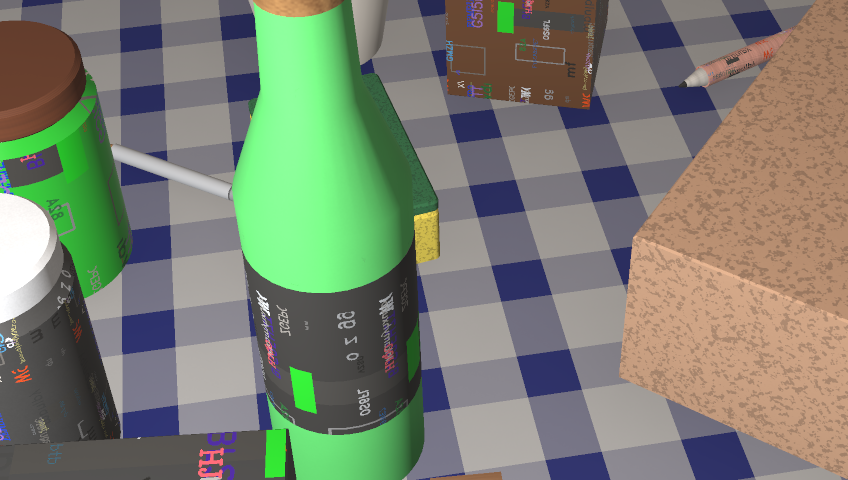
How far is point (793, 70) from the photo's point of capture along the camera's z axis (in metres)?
0.591

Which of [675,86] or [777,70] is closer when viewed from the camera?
[777,70]

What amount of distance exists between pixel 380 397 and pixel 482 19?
246mm

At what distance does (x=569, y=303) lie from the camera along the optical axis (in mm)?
609

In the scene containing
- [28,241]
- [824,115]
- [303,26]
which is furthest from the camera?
[824,115]

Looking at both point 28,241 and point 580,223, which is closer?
point 28,241

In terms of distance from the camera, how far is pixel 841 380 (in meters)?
0.506

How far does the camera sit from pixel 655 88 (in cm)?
71.6

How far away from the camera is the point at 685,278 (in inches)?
20.45

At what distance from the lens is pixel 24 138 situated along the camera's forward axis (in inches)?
21.71

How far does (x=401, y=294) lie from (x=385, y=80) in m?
0.270

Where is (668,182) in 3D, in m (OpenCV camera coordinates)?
(0.117, -0.027, 0.664)

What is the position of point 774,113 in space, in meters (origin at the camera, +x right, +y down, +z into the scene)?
(0.144, -0.052, 0.570)

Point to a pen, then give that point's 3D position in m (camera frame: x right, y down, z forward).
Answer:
[172, 171], at (-0.121, -0.033, 0.671)

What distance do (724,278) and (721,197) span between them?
0.041 metres

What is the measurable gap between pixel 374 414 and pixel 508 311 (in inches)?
4.67

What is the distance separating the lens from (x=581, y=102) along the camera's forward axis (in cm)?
70.2

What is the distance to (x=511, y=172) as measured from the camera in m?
0.673
